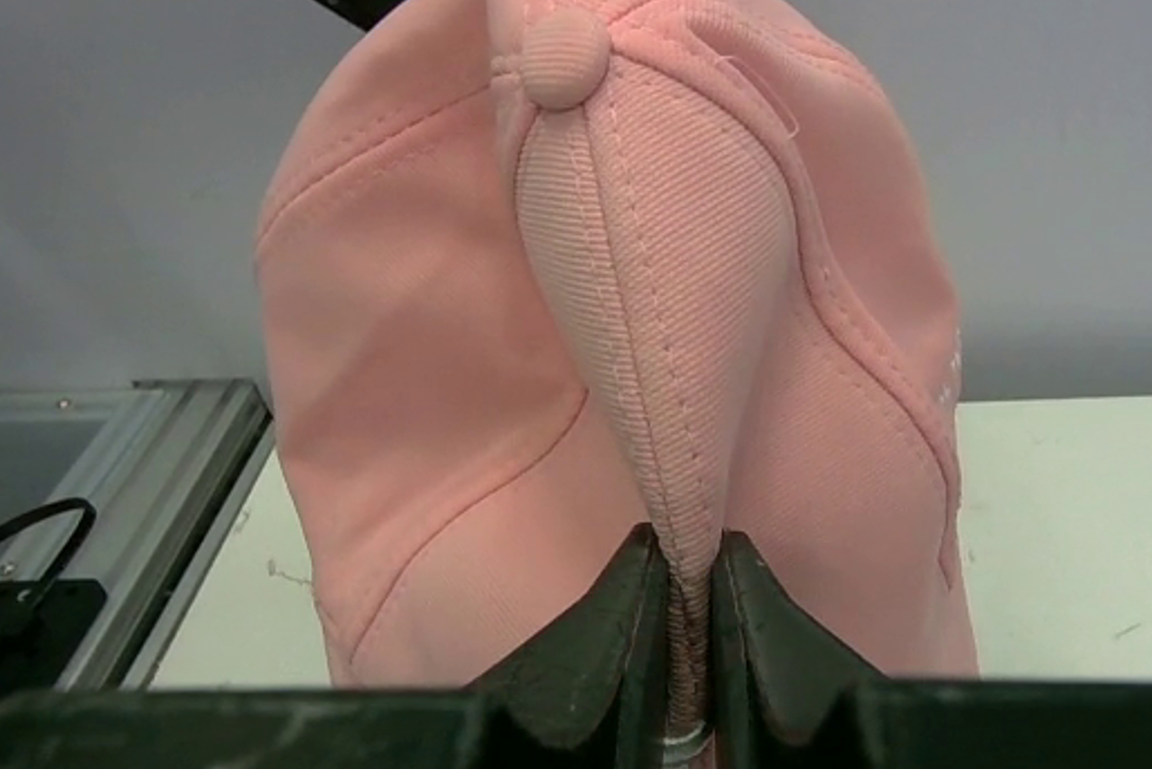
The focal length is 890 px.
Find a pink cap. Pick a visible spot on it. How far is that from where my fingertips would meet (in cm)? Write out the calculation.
Where the fingertips would meet: at (675, 532), depth: about 14.9 cm
Pink cap: at (604, 276), depth: about 12.3 cm
Forward = object depth - fingertip depth = 12.3 - 14.9 = -2.6 cm
Right of the fingertips: about -0.9 cm
Down from the fingertips: about -3.9 cm
Distance = sqrt(forward^2 + right^2 + down^2) = sqrt((-2.6)^2 + (-0.9)^2 + (-3.9)^2) = 4.8 cm
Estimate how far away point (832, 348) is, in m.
0.151
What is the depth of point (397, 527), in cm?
18.7
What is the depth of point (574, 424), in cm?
17.4
